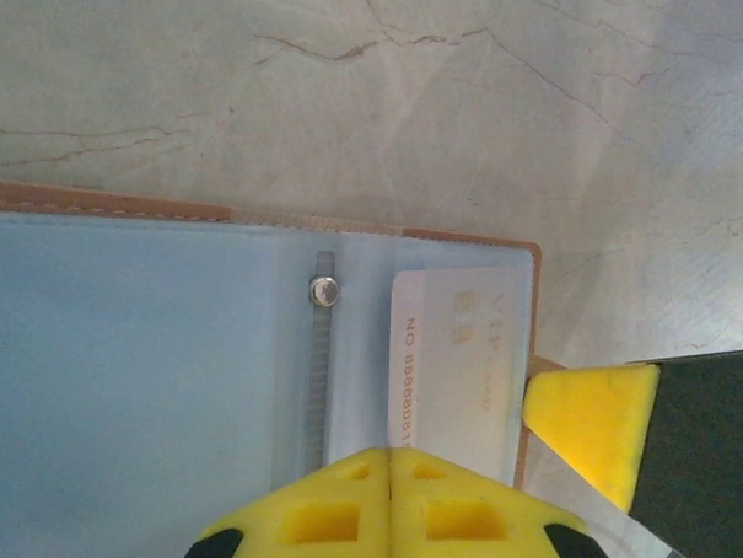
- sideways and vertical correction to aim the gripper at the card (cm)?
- right by 2 cm and up by 1 cm
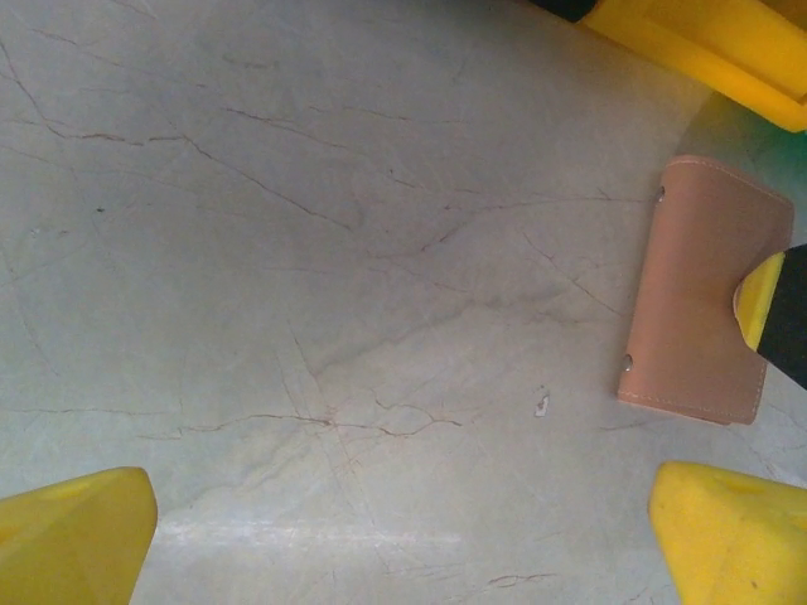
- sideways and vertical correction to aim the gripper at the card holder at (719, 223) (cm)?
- right by 13 cm and up by 1 cm
